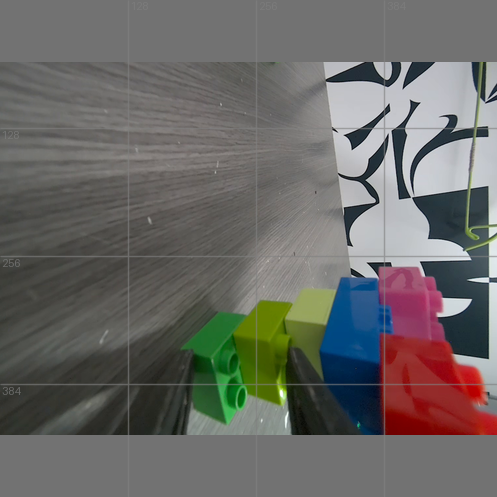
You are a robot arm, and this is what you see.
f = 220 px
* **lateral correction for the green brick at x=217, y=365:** Left: 0.2 inches
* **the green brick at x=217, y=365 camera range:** 3.1 inches
